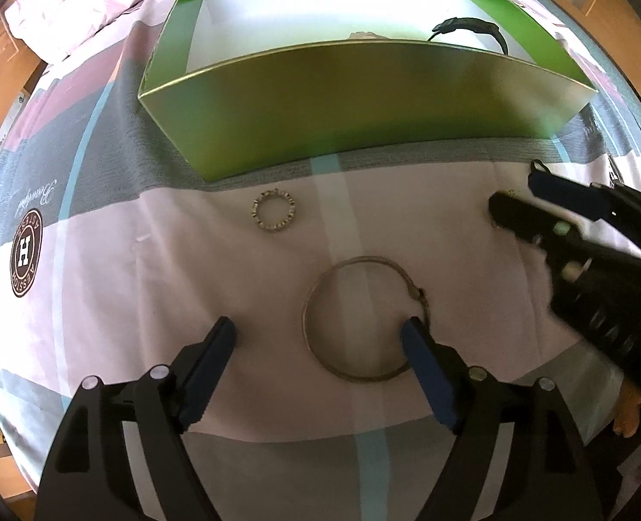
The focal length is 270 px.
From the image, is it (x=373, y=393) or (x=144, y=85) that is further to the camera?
(x=373, y=393)

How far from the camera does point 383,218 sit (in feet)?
0.42

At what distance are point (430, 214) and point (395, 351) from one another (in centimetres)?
7.2

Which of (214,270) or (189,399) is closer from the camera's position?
(189,399)

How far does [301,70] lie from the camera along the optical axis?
0.245 ft

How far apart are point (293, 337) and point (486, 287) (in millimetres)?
103

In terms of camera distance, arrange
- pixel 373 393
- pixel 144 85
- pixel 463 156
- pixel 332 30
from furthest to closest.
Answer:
pixel 332 30 > pixel 463 156 > pixel 373 393 > pixel 144 85

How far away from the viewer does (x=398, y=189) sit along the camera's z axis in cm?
13.2

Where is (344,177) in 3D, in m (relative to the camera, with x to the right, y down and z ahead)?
(0.012, -0.043, 0.132)

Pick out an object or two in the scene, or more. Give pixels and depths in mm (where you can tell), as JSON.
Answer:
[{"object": "thin silver metal bangle", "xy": [362, 319]}, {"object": "green cardboard box", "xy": [361, 105], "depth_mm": 100}]

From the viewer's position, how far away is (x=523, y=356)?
0.11m

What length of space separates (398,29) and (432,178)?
0.17 m

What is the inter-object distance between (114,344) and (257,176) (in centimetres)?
12.7

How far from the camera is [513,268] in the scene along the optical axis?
0.12 metres

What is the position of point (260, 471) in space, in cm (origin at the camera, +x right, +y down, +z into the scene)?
(-3.0, 10.7, 10.0)

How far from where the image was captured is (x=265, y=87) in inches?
3.12

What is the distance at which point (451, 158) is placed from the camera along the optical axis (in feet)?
0.45

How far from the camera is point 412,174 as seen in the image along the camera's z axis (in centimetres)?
13.3
